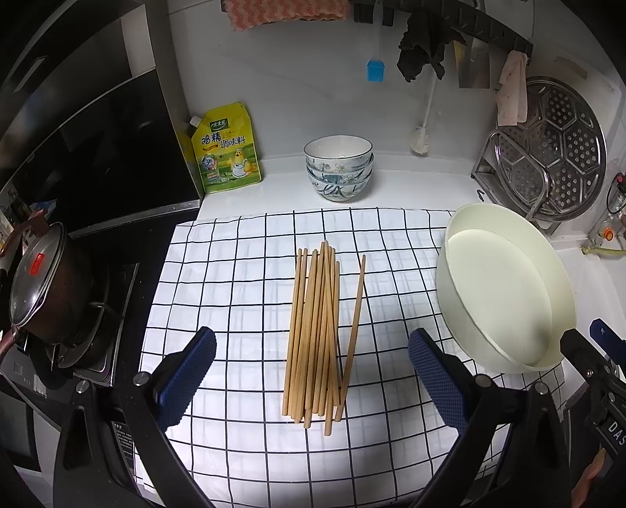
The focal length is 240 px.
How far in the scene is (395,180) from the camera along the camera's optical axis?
48.6cm

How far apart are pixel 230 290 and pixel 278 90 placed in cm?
36.5

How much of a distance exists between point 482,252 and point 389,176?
26.5 cm

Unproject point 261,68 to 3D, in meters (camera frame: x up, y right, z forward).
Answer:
(0.345, -0.091, 0.315)

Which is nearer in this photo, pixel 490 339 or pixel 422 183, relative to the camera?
pixel 490 339

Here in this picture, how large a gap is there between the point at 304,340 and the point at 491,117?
25.06 inches

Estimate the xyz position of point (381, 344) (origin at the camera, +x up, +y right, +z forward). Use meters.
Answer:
(-0.105, 0.089, 0.285)

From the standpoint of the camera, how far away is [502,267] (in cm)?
31.7

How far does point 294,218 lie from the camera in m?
0.394

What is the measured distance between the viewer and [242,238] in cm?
38.1

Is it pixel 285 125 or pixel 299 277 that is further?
pixel 285 125

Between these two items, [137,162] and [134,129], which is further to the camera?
[137,162]

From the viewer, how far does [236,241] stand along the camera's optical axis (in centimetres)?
37.9

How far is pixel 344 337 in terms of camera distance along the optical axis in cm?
29.2

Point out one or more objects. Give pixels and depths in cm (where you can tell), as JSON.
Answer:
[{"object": "glass lid", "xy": [39, 281]}, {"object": "black-and-white checked cloth", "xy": [234, 281], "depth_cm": 34.1}, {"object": "yellow seasoning pouch", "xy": [226, 149], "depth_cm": 42.0}]

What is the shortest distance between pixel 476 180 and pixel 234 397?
701 millimetres

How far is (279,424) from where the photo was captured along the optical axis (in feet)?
0.748

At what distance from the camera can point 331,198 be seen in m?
0.419
